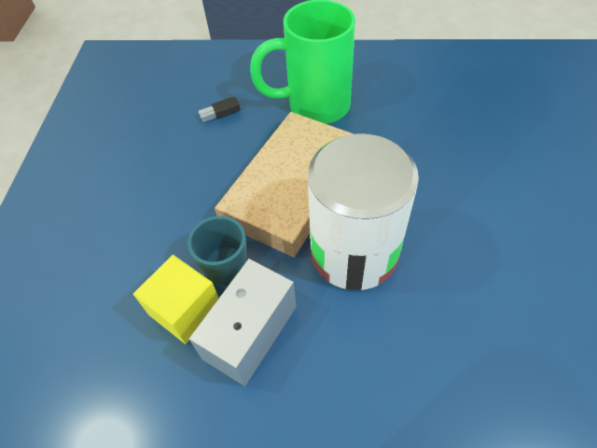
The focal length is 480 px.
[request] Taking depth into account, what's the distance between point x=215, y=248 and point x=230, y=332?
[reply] Approx. 0.102 m
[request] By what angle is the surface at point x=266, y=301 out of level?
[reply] Approx. 0 degrees
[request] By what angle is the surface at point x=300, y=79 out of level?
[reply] Approx. 90 degrees
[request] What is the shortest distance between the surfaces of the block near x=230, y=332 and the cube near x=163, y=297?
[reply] Approx. 0.014 m
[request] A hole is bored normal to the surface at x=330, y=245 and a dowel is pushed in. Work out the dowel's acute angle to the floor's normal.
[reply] Approx. 90 degrees
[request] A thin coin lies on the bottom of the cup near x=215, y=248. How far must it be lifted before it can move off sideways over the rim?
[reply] Approx. 0.038 m
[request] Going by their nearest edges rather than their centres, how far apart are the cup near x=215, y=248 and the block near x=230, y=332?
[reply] Approx. 0.010 m
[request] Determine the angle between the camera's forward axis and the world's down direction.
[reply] Approx. 34 degrees
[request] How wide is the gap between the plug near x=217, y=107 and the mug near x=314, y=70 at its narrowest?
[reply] Approx. 0.032 m
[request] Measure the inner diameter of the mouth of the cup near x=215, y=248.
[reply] Approx. 0.040 m
